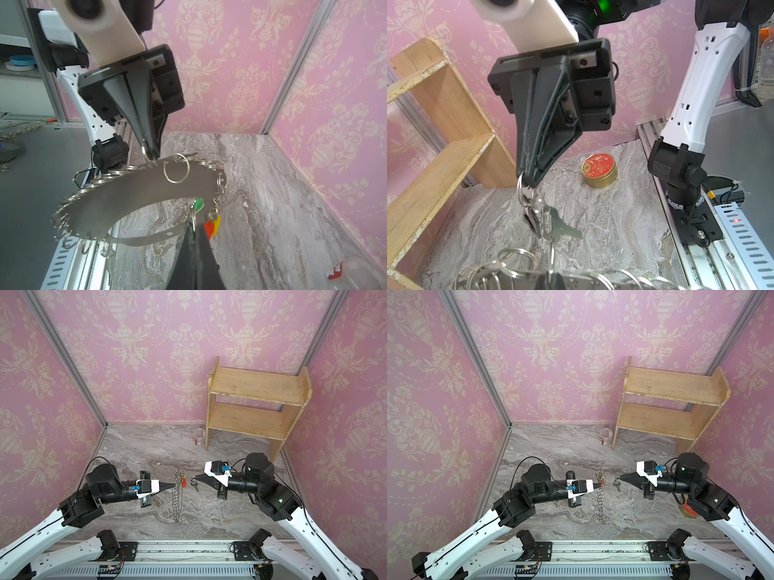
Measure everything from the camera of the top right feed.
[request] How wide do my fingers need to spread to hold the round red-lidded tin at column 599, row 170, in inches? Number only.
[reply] 3.8
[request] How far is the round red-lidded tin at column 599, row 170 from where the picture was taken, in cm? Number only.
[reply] 62.8
